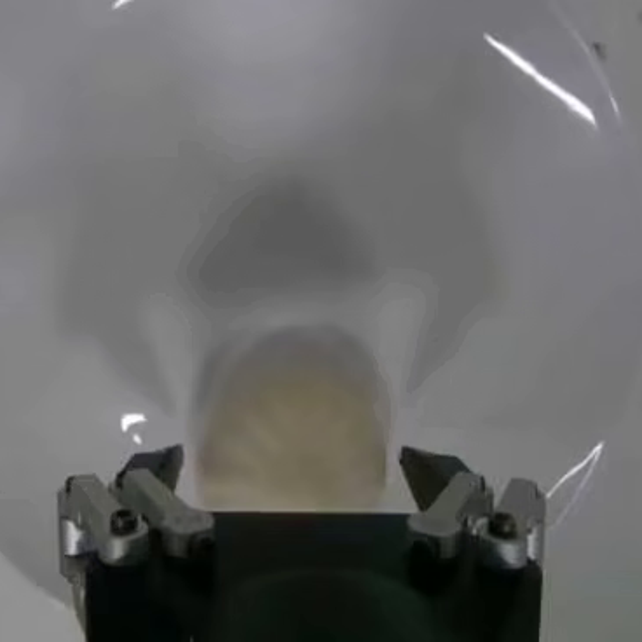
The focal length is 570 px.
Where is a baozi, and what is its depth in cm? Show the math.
Position in the image: (292, 428)
Opposite edges: (198, 418), (389, 418)
Apparent span = 389 - 198 = 191 px
Physical span ≈ 8.6 cm
Depth = focal length · physical span / apparent span = 570 · 8.6 / 191 = 25.7 cm
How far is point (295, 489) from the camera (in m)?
0.256
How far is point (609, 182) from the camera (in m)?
0.246
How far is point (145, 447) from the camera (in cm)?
25.2
